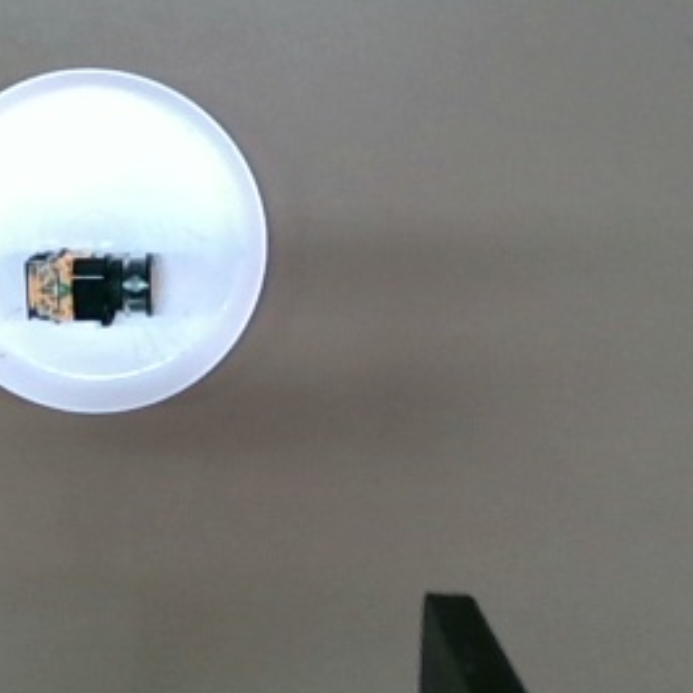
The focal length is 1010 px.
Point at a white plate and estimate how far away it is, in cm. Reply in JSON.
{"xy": [100, 162], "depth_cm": 53.8}
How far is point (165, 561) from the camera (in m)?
0.584
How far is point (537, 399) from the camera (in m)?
0.563
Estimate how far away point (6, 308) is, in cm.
55.3
